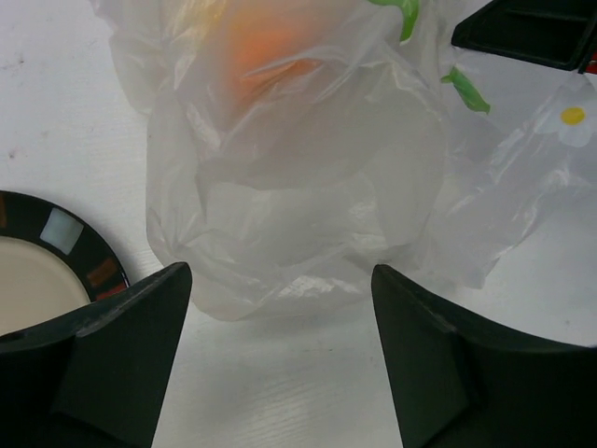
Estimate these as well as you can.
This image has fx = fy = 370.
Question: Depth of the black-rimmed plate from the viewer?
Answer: 26.1 cm

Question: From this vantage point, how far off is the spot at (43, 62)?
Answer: 30.7 cm

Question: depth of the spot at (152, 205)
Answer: 29.0 cm

